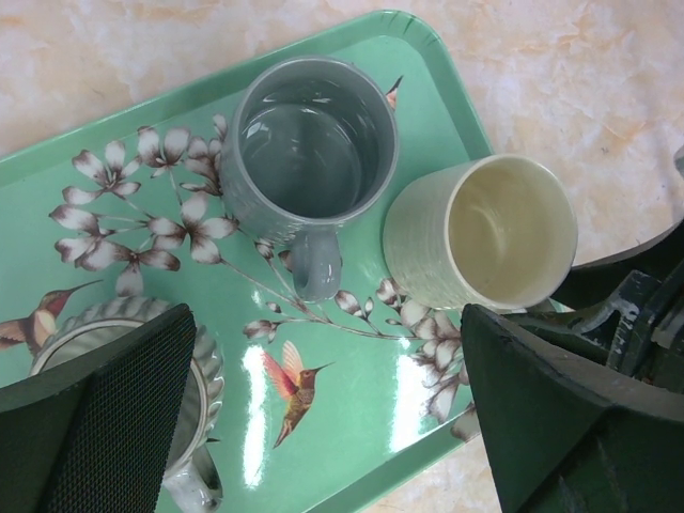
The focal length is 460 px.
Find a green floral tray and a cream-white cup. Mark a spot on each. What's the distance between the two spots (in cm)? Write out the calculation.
Green floral tray: at (91, 208), depth: about 29.6 cm
Cream-white cup: at (481, 224), depth: about 34.8 cm
Difference in the image plane: about 26.8 cm
Depth difference = 34.8 - 29.6 = 5.2 cm
Straight-line distance = sqrt(difference in the image plane^2 + depth difference^2) = sqrt(26.8^2 + 5.2^2) = 27.3 cm
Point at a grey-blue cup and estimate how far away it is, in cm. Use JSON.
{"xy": [311, 141], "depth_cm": 32.3}
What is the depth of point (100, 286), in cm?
29.5
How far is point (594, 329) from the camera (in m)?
0.209
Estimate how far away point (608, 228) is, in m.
0.386
